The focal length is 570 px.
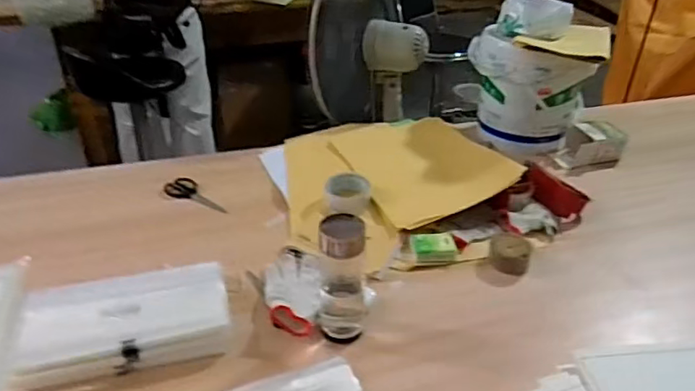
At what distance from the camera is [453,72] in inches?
106.10

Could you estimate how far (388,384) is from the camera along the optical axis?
2.516ft

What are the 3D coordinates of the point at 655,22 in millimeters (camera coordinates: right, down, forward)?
(1084, -611, 1989)

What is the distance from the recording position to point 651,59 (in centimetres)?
205.0

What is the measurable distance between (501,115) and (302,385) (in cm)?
82.1

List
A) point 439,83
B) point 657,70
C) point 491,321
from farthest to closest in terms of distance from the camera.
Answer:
point 439,83, point 657,70, point 491,321

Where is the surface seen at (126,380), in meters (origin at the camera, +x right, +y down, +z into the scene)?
(-0.295, 0.248, 0.758)

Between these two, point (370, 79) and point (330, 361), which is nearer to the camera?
point (330, 361)

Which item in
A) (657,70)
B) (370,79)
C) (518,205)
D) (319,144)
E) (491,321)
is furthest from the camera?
(657,70)

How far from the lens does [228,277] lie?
0.951 m

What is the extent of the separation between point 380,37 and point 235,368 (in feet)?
2.990

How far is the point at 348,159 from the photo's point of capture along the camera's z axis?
1270mm

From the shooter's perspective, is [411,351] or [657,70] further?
[657,70]

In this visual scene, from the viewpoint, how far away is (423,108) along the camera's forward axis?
9.197 feet

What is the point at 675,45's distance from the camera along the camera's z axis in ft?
6.516

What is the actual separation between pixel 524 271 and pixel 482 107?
516 mm

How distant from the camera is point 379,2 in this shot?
1497 mm

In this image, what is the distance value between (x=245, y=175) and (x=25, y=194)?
0.423 m

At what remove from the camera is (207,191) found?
1.178 m

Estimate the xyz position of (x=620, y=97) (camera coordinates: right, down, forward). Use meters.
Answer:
(1.061, -0.380, 2.202)

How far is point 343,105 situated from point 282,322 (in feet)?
2.759

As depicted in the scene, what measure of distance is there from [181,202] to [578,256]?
2.486ft

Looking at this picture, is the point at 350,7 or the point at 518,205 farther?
the point at 350,7
